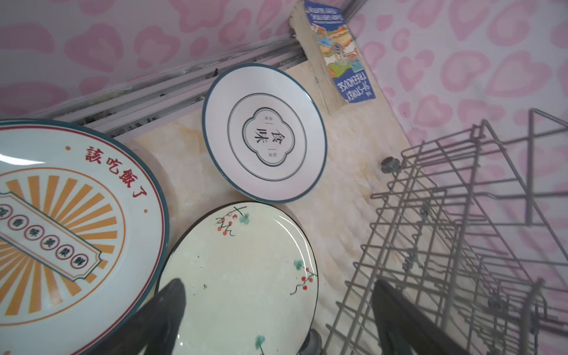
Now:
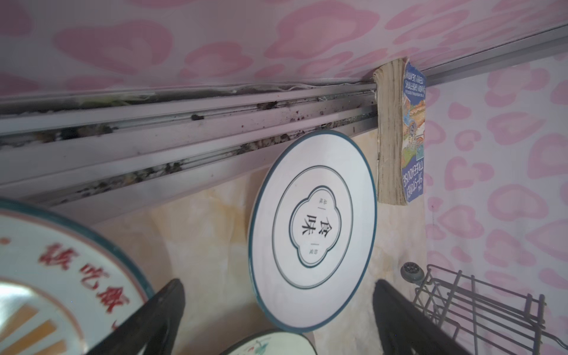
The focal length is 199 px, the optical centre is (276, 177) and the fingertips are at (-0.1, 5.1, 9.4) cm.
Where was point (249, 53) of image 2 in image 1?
[171, 33]
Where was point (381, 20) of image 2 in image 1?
out of view
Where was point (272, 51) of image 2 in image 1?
[186, 26]
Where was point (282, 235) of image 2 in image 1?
[238, 144]
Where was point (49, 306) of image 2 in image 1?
[97, 185]
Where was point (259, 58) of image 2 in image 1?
[181, 35]
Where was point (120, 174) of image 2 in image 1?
[119, 127]
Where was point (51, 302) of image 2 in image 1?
[98, 183]
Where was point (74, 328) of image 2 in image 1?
[113, 197]
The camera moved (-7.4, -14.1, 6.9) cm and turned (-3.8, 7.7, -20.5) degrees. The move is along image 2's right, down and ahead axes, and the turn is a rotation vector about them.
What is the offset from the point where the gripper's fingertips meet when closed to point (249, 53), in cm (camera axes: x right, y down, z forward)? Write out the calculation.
Same point in image 1: (171, 33)
Lens distortion: small
Without the rotation = (171, 33) rotated by (3.8, -7.7, 20.5) degrees = (196, -36)
Shift in y = -36 - 53 = -89 px
Pixels from centre = -36 - 177 = -213 px
Depth = (focal length × move down - pixels from centre × move ahead) / shift = (199 × (-14.1) - (-213) × 6.9) / (-89) = (-2805.9 - (-1469.7)) / (-89) = -1336.2 / (-89) = 15.0 cm
Right of the camera ≈ -2.1 cm
Down from the camera ≈ -8.7 cm
Offset = (right, down, depth) - fingertips = (-2.1, -8.7, 15.0) - (-0.1, 5.1, 9.4) = (-2.0, -13.8, 5.6) cm
Would closing now pinch that exact spot? no
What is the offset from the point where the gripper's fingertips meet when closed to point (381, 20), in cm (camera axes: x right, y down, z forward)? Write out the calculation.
Same point in image 1: out of view, so can't triangulate
Estimated depth ≈ 15.3 cm
Right of the camera ≈ 8.1 cm
Down from the camera ≈ -11.4 cm
Offset = (right, down, depth) - fingertips = (8.1, -11.4, 15.3) - (-0.1, 5.1, 9.4) = (8.2, -16.5, 5.9) cm
Would closing now pinch that exact spot? no
